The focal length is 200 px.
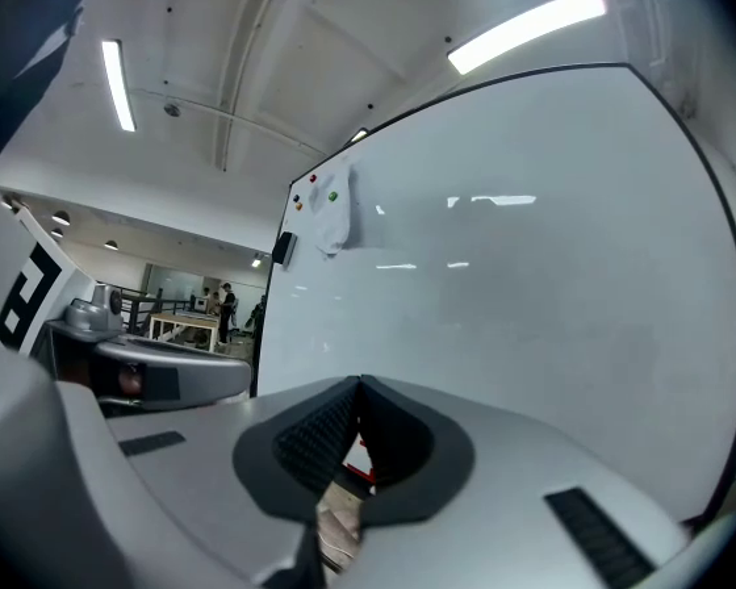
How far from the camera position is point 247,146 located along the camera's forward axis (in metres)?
1.984

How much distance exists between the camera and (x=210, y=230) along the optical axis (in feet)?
8.212

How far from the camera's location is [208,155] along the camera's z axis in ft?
6.629

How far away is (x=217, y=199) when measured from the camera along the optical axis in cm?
246.7

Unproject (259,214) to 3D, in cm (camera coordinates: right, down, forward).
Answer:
(-184.3, -133.8, 293.0)

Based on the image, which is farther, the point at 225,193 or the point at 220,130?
the point at 225,193

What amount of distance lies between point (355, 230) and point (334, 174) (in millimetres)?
266

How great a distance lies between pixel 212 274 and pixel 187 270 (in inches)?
25.07

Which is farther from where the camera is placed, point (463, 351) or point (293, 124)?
point (293, 124)

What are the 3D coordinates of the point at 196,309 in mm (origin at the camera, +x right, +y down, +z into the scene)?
(-4056, 434, 3793)

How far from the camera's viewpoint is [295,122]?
70.49 inches

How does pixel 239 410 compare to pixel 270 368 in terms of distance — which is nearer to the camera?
pixel 239 410

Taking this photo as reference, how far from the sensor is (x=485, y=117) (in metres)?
0.299

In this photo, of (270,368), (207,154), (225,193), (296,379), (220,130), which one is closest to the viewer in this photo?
(296,379)

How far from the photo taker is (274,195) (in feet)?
9.839

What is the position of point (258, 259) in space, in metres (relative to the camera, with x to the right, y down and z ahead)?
(-2.949, -0.908, 4.823)

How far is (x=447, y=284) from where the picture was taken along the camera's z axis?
32.0 cm

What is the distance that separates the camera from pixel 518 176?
262 mm

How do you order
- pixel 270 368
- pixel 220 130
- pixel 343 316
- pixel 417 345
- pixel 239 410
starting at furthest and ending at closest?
pixel 220 130, pixel 270 368, pixel 343 316, pixel 417 345, pixel 239 410

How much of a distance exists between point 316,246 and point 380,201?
0.233 meters

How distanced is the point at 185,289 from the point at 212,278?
749 millimetres

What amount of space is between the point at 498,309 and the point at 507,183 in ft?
0.712

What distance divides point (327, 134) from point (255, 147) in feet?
3.372
